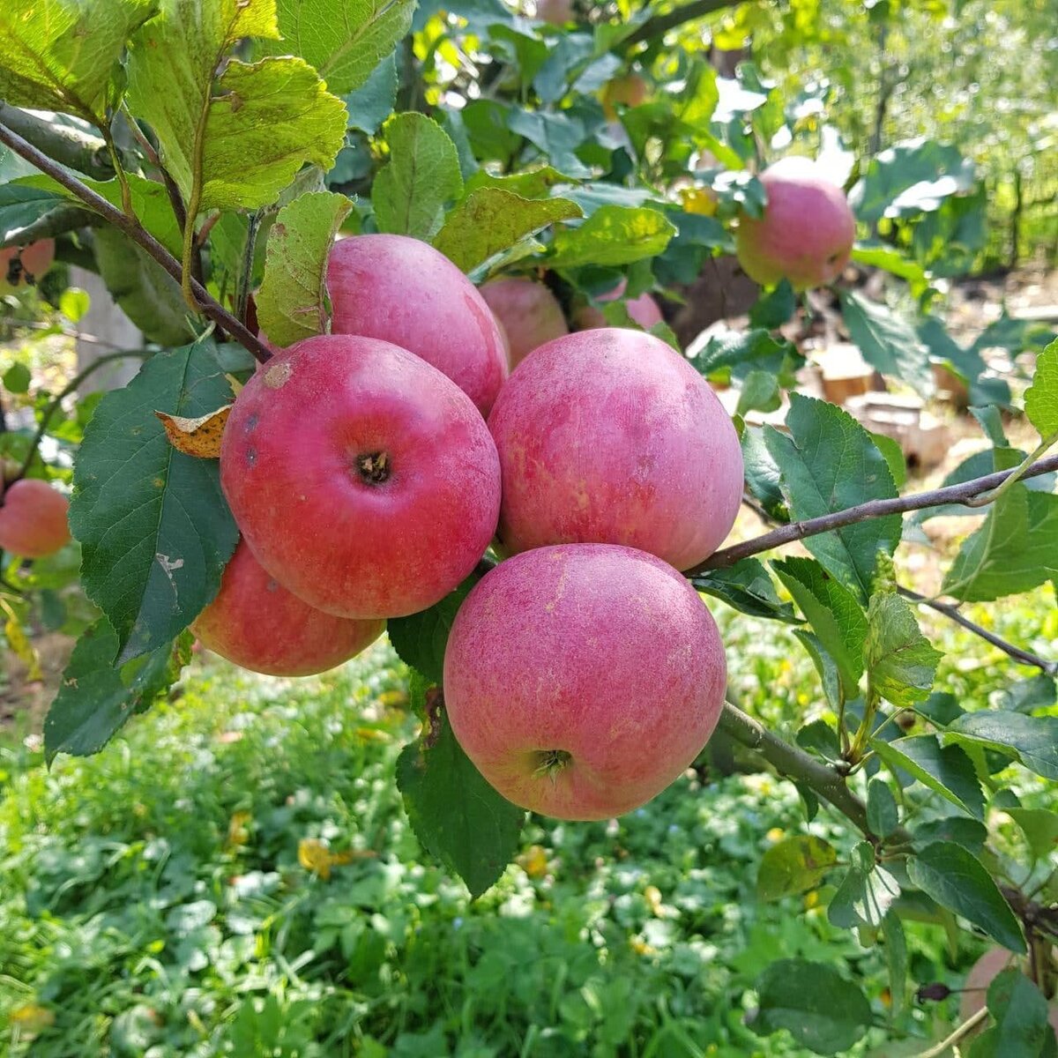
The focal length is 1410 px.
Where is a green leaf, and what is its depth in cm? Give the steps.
Pixel: (152, 504)
Opposite edges: (139, 654), (165, 353)
Apparent size = sqrt((165 - 139)^2 + (654 - 353)^2) = 302 px
True size: about 8.6 cm
Distance = focal length * true size / apparent size = 1410 * 8.6 / 302 = 40.2 cm
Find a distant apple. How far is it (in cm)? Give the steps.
Pixel: (798, 228)
Opposite edges: (778, 281), (814, 163)
Apparent size = sqrt((814 - 778)^2 + (281 - 163)^2) = 123 px
True size: about 6.6 cm
Distance = focal length * true size / apparent size = 1410 * 6.6 / 123 = 75.7 cm
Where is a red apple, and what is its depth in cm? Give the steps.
Pixel: (360, 477)
Opposite edges: (264, 365), (453, 587)
Apparent size = sqrt((453 - 264)^2 + (587 - 365)^2) = 292 px
True size: about 7.8 cm
Distance = focal length * true size / apparent size = 1410 * 7.8 / 292 = 37.7 cm
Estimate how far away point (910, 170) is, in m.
0.82
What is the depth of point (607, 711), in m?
0.37
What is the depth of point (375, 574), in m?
0.38
